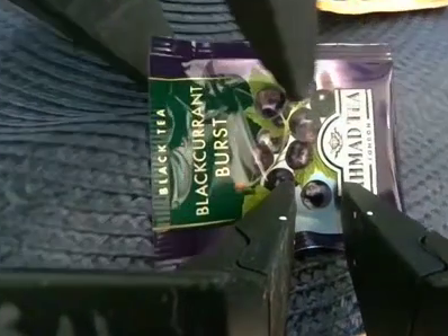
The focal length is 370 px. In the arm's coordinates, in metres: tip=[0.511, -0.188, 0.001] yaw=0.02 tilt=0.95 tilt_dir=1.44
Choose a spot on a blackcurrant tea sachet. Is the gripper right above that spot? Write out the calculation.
Blackcurrant tea sachet: pixel (249, 144)
Going straight down, the gripper lands at: (308, 200)
Gap right in the picture ≈ -0.020 m
Gap up in the picture ≈ 0.009 m
Picture right, in the arm's axes = (cos(yaw), sin(yaw)) = (cos(0.02), sin(0.02)) = (1.000, 0.020)
Picture up, in the arm's axes = (-sin(yaw), cos(yaw)) = (-0.020, 1.000)
Move = gap right × picture right + gap up × picture up = -0.020 × (1.000, 0.020) + 0.009 × (-0.020, 1.000) = (-0.020, 0.009) m
Target = tip + move = (0.511, -0.188) + (-0.020, 0.009) = (0.491, -0.179) m
Distance to move = √((-0.020)² + 0.009²) = 0.022 m
Lined up (within 0.02 m)? 0.022 ≥ 0.02, so no
